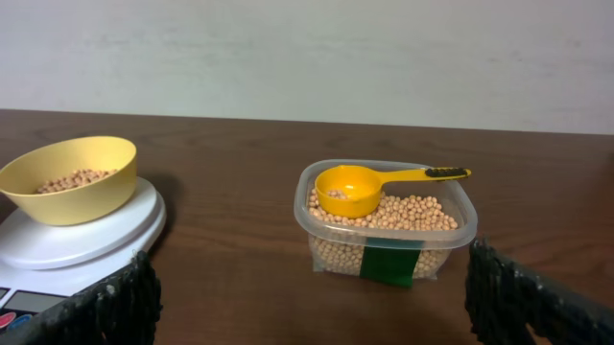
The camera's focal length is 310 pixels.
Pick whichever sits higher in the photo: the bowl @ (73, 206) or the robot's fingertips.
The bowl @ (73, 206) is higher in the photo.
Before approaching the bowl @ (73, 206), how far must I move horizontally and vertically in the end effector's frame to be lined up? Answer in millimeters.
To line the gripper up with the bowl @ (73, 206) in its own frame, it should move 207 mm to the left and 72 mm down.
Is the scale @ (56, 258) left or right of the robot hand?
Left, I think.
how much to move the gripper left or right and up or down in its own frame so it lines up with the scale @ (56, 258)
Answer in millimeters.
It's 213 mm to the left and 106 mm down in the gripper's frame.
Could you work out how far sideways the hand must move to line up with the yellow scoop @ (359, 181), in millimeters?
It's 56 mm to the right.
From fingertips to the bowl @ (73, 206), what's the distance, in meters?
It's 0.274 m.
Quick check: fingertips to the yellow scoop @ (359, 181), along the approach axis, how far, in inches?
Still 8.6 in.
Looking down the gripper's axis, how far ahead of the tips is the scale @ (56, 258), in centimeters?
About 13.5 cm.
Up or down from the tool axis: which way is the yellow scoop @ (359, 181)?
Move the gripper down.
